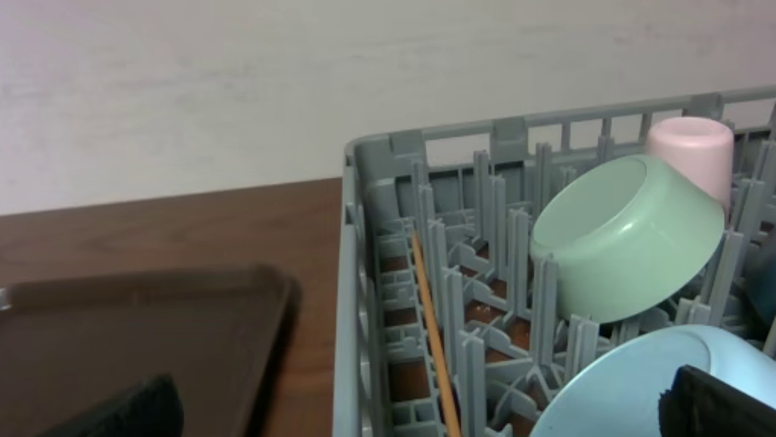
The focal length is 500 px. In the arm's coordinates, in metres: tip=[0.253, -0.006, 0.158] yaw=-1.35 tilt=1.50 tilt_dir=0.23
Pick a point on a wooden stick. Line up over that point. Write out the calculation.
Wooden stick: pixel (451, 414)
Spot straight below the gripper: below the picture
Offset right in the picture ~ 0.002 m
Offset up in the picture ~ 0.126 m
Picture right, in the arm's axes = (cos(yaw), sin(yaw)) = (cos(-1.35), sin(-1.35)) = (0.219, -0.976)
Picture up, in the arm's axes = (-sin(yaw), cos(yaw)) = (0.976, 0.219)
Move = offset right * picture right + offset up * picture up = 0.002 * (0.219, -0.976) + 0.126 * (0.976, 0.219) = (0.123, 0.026) m
New position = tip + move = (0.253, -0.006) + (0.123, 0.026) = (0.376, 0.020) m
Distance to move = sqrt(0.123**2 + 0.026**2) = 0.126 m
Lined up before moving (within 0.02 m)? 0.126 >= 0.02, so no
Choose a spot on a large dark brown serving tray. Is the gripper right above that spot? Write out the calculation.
Large dark brown serving tray: pixel (47, 343)
Spot straight below the gripper: below the picture
Offset right in the picture ~ -0.330 m
Offset up in the picture ~ 0.243 m
Picture right, in the arm's axes = (cos(yaw), sin(yaw)) = (cos(-1.35), sin(-1.35)) = (0.219, -0.976)
Picture up, in the arm's axes = (-sin(yaw), cos(yaw)) = (0.976, 0.219)
Move = offset right * picture right + offset up * picture up = -0.330 * (0.219, -0.976) + 0.243 * (0.976, 0.219) = (0.165, 0.375) m
New position = tip + move = (0.253, -0.006) + (0.165, 0.375) = (0.418, 0.369) m
Distance to move = sqrt(0.165**2 + 0.375**2) = 0.410 m
Lined up (within 0.02 m)? 0.410 >= 0.02, so no
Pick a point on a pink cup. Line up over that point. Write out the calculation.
Pink cup: pixel (690, 140)
Spot straight below the gripper: below the picture
Offset right in the picture ~ 0.189 m
Offset up in the picture ~ 0.275 m
Picture right, in the arm's axes = (cos(yaw), sin(yaw)) = (cos(-1.35), sin(-1.35)) = (0.219, -0.976)
Picture up, in the arm's axes = (-sin(yaw), cos(yaw)) = (0.976, 0.219)
Move = offset right * picture right + offset up * picture up = 0.189 * (0.219, -0.976) + 0.275 * (0.976, 0.219) = (0.310, -0.124) m
New position = tip + move = (0.253, -0.006) + (0.310, -0.124) = (0.563, -0.130) m
Distance to move = sqrt(0.310**2 + (-0.124)**2) = 0.334 m
Lined up before moving (within 0.02 m)? 0.334 >= 0.02, so no
